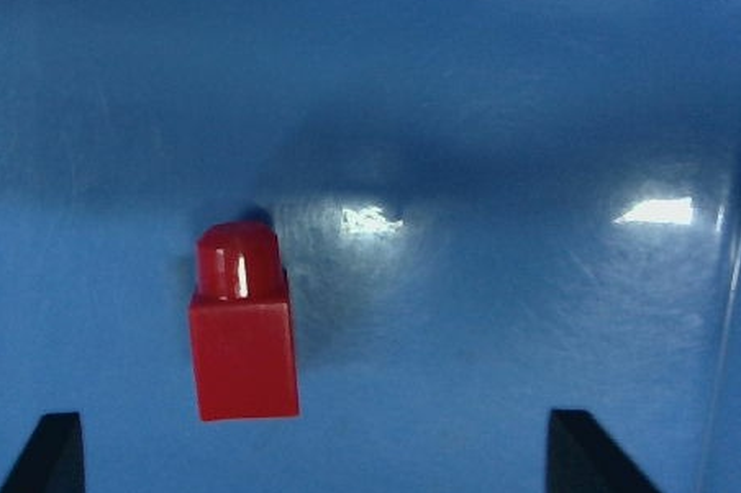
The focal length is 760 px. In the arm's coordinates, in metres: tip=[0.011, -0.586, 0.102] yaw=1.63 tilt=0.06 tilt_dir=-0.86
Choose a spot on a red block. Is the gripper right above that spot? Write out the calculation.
Red block: pixel (240, 308)
Going straight down, the gripper lands at: (311, 277)
Gap right in the picture: about -0.022 m
Gap up in the picture: about 0.001 m
Picture right, in the arm's axes = (cos(yaw), sin(yaw)) = (cos(1.63), sin(1.63)) = (-0.059, 0.998)
Picture up, in the arm's axes = (-sin(yaw), cos(yaw)) = (-0.998, -0.059)
Move = gap right * picture right + gap up * picture up = -0.022 * (-0.059, 0.998) + 0.001 * (-0.998, -0.059) = (0.000, -0.022) m
Target = tip + move = (0.011, -0.586) + (0.000, -0.022) = (0.011, -0.608) m
Distance to move = sqrt(0.000^2 + (-0.022)^2) = 0.022 m
Lined up (within 0.02 m)? 0.022 >= 0.02, so no
